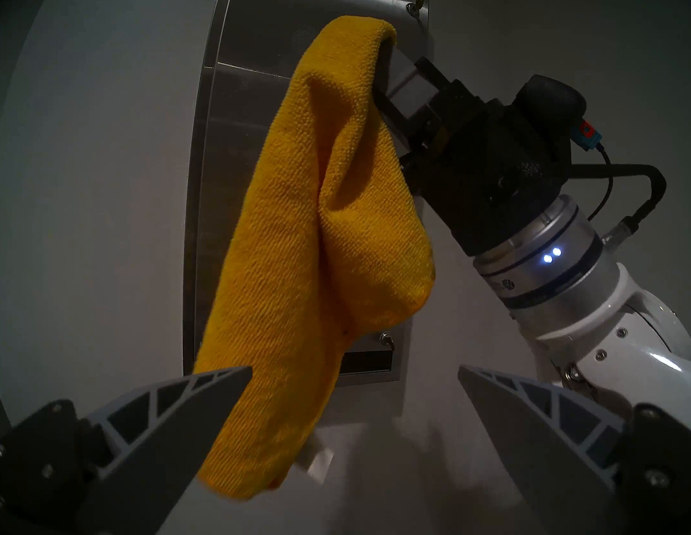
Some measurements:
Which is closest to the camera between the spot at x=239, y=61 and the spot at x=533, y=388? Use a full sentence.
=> Of the spot at x=239, y=61 and the spot at x=533, y=388, the shallower in depth is the spot at x=533, y=388.
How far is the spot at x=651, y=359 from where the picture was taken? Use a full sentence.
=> Relative to the camera, the spot at x=651, y=359 sits at a depth of 146 millimeters.
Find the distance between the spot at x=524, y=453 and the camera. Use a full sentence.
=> The spot at x=524, y=453 sits 71 millimeters from the camera.
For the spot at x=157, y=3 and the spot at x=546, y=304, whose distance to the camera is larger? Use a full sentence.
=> Given the spot at x=157, y=3 and the spot at x=546, y=304, the farther one from the lens is the spot at x=157, y=3.
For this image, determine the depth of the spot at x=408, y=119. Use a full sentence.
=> The camera sees the spot at x=408, y=119 at a depth of 160 millimeters.
